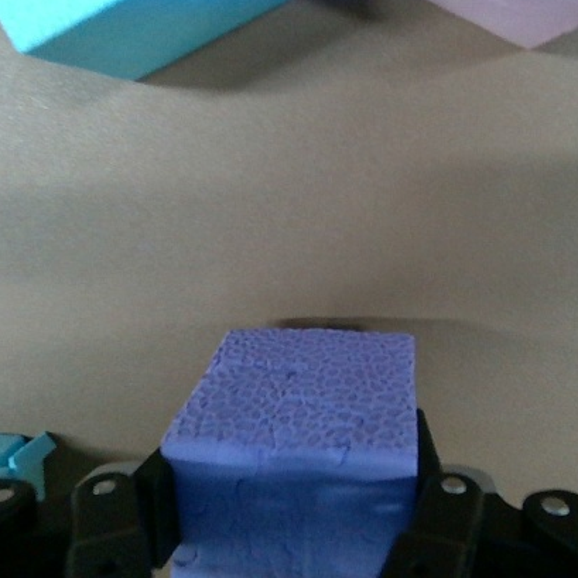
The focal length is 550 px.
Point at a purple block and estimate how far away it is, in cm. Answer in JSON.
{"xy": [290, 447], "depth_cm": 11.4}
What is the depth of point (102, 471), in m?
0.120
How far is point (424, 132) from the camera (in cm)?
17.7
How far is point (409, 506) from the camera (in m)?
0.113
